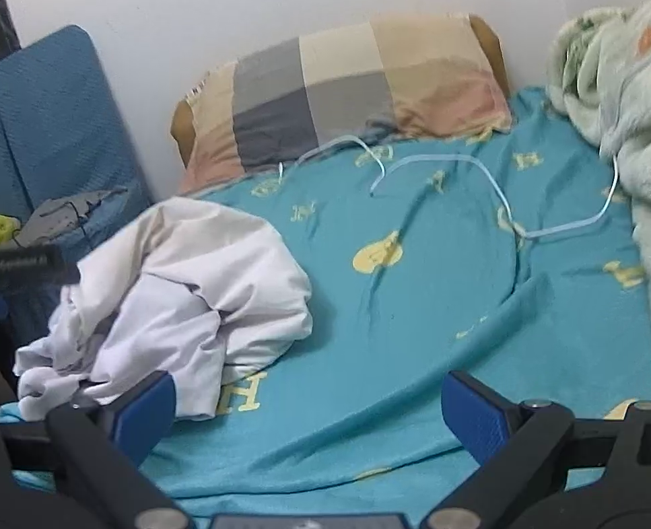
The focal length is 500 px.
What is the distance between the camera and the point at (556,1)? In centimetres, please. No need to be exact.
Close to 113 centimetres.
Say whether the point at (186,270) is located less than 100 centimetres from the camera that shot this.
Yes
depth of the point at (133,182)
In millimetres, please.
Approximately 1337 millimetres.
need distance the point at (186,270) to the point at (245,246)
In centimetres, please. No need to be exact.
It comes to 6 centimetres.
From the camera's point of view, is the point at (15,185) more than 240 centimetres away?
No
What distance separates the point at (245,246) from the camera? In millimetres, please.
About 468 millimetres.
